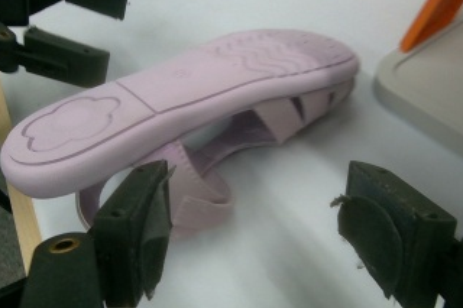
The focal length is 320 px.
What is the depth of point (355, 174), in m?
0.094
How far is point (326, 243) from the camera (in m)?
0.143
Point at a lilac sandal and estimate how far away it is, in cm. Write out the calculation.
Pixel: (265, 77)
Endpoints: (49, 197), (353, 77)
Apparent size = √((353 − 49)² + (197 − 77)²) = 327 px
Real size ≈ 14.8 cm
Depth = focal length × real size ÷ apparent size = 320 × 14.8 ÷ 327 = 14.5 cm
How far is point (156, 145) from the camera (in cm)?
12.2
